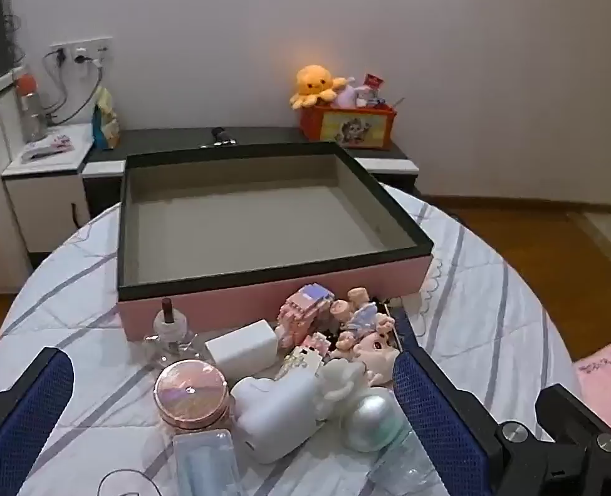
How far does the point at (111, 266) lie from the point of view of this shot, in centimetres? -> ~34.8 centimetres
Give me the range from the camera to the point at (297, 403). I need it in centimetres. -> ~22.5 centimetres
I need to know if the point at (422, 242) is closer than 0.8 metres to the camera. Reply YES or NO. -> YES
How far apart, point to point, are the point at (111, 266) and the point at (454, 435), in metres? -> ~0.353 metres
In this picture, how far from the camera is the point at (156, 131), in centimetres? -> ~133.0 centimetres
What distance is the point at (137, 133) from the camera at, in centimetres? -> ~130.6 centimetres
